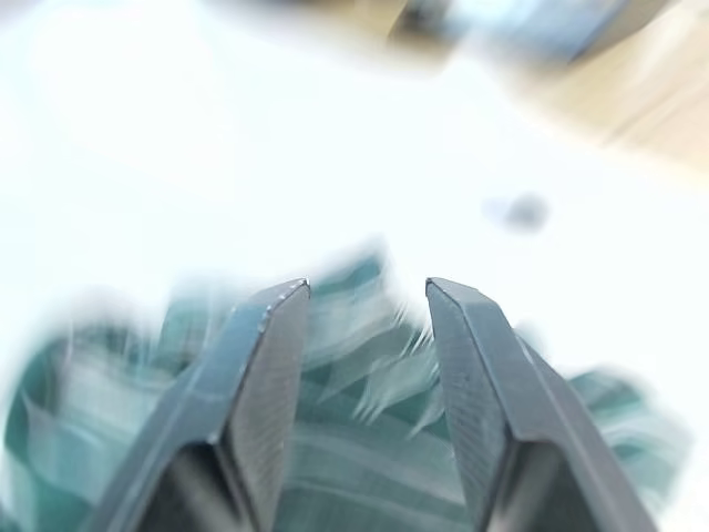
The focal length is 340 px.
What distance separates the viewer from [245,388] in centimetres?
5.7

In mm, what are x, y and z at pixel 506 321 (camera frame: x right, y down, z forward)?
(30, 8, 68)

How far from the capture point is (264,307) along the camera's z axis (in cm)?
7.3

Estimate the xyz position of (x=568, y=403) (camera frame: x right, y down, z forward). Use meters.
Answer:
(0.035, 0.020, 0.056)

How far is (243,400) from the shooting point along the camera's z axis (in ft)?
0.186

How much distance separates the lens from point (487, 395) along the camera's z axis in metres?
0.057

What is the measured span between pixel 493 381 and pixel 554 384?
0.036 feet

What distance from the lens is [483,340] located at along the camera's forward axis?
0.064 metres

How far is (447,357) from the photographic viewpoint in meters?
0.078

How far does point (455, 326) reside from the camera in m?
0.072

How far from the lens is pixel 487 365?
0.194ft

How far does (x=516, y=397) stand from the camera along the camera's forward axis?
55 mm

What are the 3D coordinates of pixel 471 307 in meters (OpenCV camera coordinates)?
(0.024, 0.005, 0.071)
